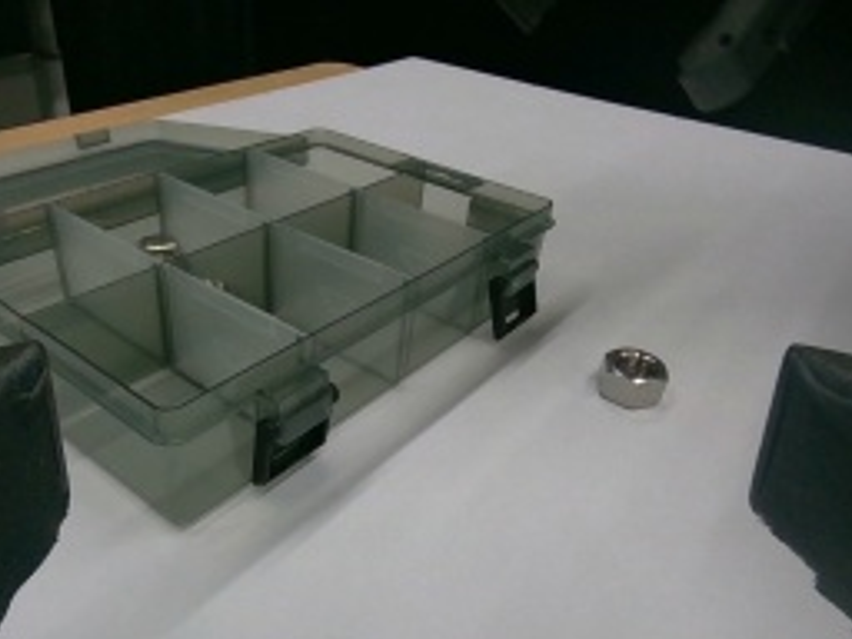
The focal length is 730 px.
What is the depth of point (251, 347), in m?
0.21
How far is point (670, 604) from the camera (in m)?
0.18
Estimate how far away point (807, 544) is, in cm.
7.8
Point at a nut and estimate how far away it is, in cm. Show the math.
Position in the image: (630, 377)
Endpoints: (604, 364), (660, 392)
Size in pixels = sqrt((660 - 604)^2 + (392 - 364)^2) = 63 px
Actual size ≈ 2.1 cm
Depth = focal length * actual size / size in pixels = 730 * 2.1 / 63 = 24.3 cm
